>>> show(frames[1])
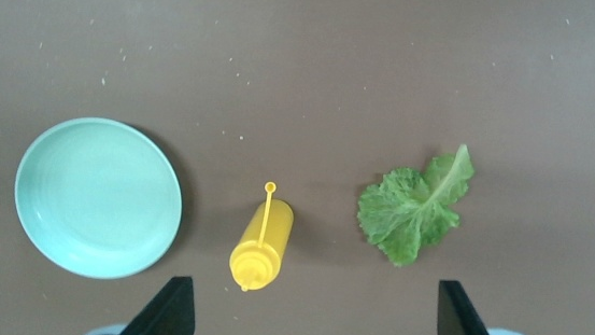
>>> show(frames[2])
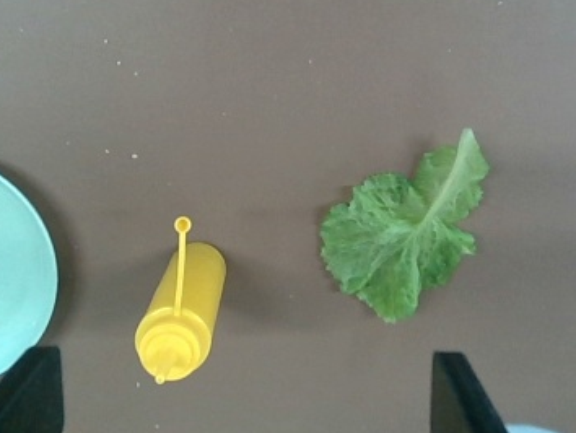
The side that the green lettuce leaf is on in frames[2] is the right.
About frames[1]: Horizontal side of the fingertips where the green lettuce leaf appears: right
